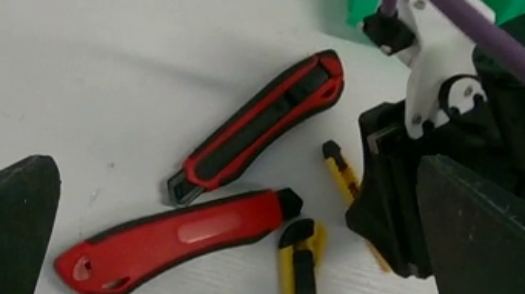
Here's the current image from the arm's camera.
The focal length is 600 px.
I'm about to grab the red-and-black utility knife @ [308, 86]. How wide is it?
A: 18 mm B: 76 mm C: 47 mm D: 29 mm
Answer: D: 29 mm
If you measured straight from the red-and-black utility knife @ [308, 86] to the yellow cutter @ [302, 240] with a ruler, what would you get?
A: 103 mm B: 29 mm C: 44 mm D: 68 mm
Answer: A: 103 mm
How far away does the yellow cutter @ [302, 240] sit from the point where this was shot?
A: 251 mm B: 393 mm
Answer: B: 393 mm
